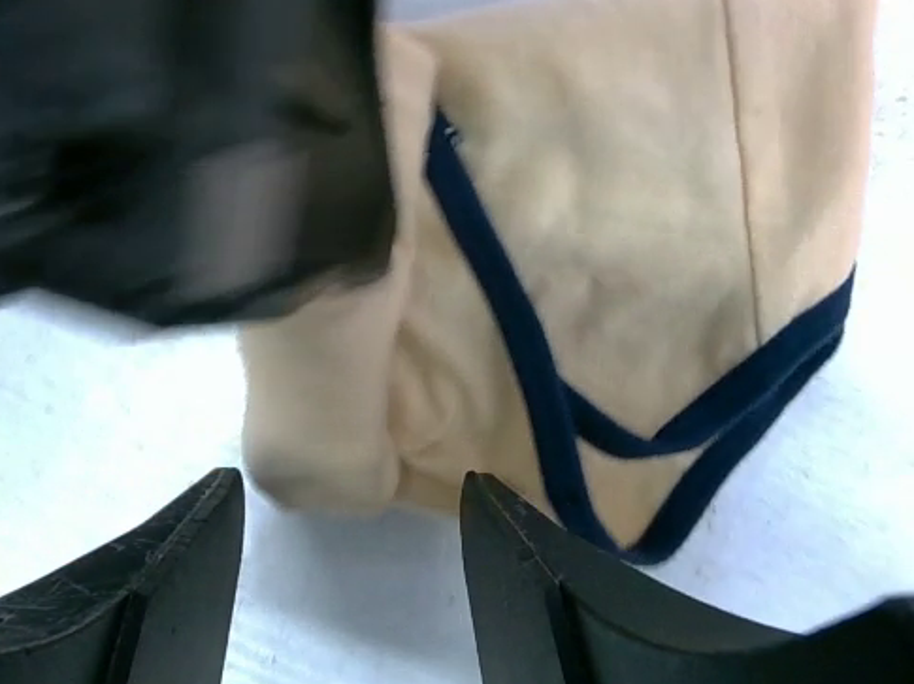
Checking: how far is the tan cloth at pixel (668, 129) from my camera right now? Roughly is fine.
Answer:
5 inches
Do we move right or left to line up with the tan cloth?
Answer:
Right
